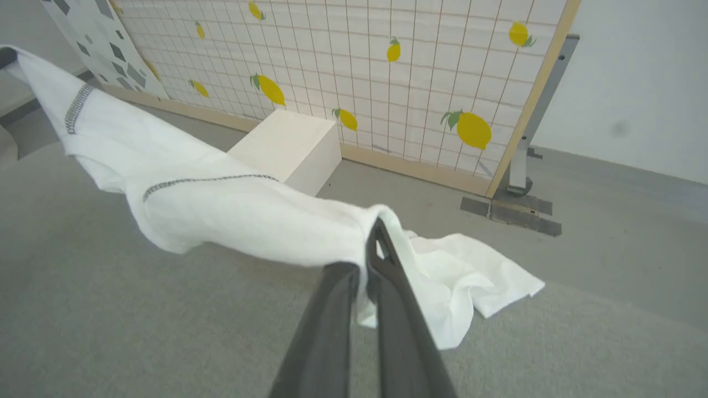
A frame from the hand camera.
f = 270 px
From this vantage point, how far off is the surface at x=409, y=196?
Approximately 0.788 meters.

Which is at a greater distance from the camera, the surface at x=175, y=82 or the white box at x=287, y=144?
The surface at x=175, y=82.

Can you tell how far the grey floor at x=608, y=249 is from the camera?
Approximately 0.626 meters.

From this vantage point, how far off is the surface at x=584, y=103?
Approximately 0.643 meters.

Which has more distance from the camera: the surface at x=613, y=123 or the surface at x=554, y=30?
The surface at x=613, y=123.

